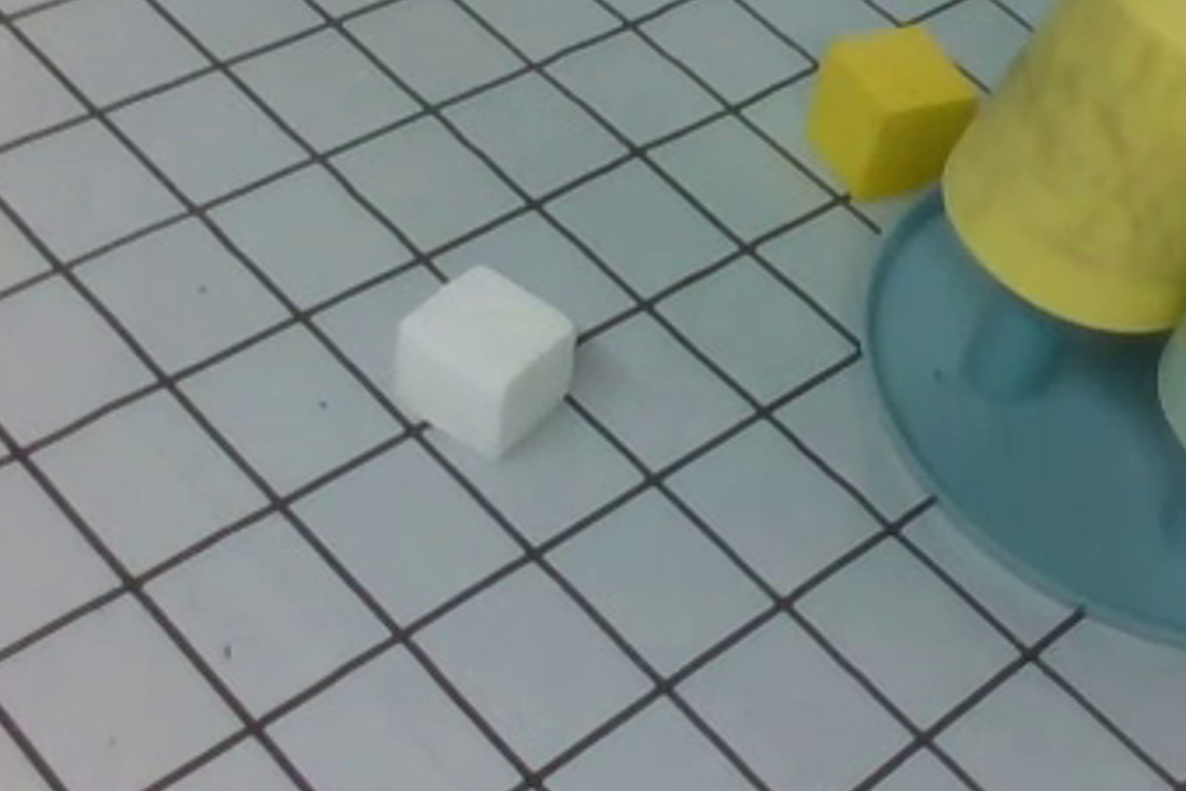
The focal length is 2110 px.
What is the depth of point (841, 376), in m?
0.570
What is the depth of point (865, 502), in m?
0.540
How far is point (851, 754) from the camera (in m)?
0.486
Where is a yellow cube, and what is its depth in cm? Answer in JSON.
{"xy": [897, 106], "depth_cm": 60.8}
